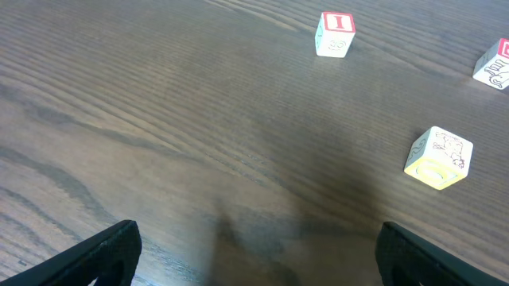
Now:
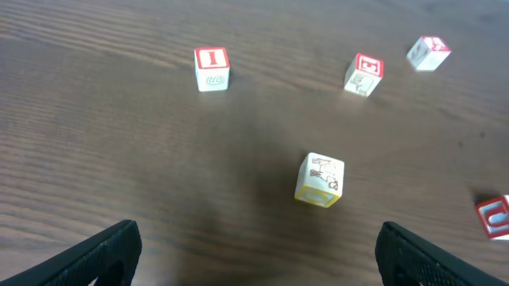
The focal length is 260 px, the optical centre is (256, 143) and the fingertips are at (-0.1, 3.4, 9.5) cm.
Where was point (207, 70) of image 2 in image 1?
[333, 32]
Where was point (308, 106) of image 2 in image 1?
[428, 87]
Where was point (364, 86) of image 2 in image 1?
[501, 77]
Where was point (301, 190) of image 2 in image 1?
[416, 162]
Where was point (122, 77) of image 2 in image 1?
[248, 32]
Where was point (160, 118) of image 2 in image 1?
[277, 72]
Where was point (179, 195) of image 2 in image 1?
[289, 142]
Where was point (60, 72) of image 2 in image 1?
[199, 21]
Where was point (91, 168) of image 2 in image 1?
[216, 102]
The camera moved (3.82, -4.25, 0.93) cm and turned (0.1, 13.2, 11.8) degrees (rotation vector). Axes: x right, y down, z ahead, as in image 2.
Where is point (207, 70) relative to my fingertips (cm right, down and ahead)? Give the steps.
Same point in image 1: (333, 32)
Lens distortion: small
Corrected for the turn = (333, 32) rotated by (-0.1, -13.2, -11.8) degrees = (248, 29)
Parallax in x = 248 − 207 = 41 px
Pixels from centre = 248 − 256 = -8 px
Depth = (focal length × move right − pixels from centre × move ahead) / parallax = (260 × 3.82 − (-8) × 0.93) / 41 = (993.2 − (-7.44)) / 41 = 1000.64 / 41 = 24.4 cm
Right of the camera = (x − centre x) × depth / focal length = (207 − 256) × 24.4 / 260 = -4.6 cm
Down from the camera = (y − centre y) × depth / focal length = (70 − 143) × 24.4 / 260 = -6.9 cm
From the fingertips = (right, down, depth) − fingertips = (-4.6, -6.9, 24.4) − (-0.1, 3.4, 9.5) = (-4.5, -10.3, 14.9) cm
Would the fingertips close on that exact spot? no
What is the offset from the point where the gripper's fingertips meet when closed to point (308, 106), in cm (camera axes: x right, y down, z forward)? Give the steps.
Same point in image 1: (428, 87)
Lens distortion: small
Corrected for the turn = (428, 87) rotated by (-0.1, -13.2, -11.8) degrees = (340, 69)
Parallax in y = 69 − 106 = -37 px
Pixels from centre = 69 − 143 = -74 px
Depth = (focal length × move down − pixels from centre × move ahead) / parallax = (260 × (-4.25) − (-74) × 0.93) / (-37) = (-1105 − (-68.82)) / (-37) = -1036.18 / (-37) = 28.0 cm
Right of the camera = (x − centre x) × depth / focal length = (308 − 256) × 28.0 / 260 = 5.6 cm
Down from the camera = (y − centre y) × depth / focal length = (106 − 143) × 28.0 / 260 = -4.0 cm
From the fingertips = (right, down, depth) − fingertips = (5.6, -4.0, 28.0) − (-0.1, 3.4, 9.5) = (5.7, -7.4, 18.5) cm
Would the fingertips close on that exact spot? no
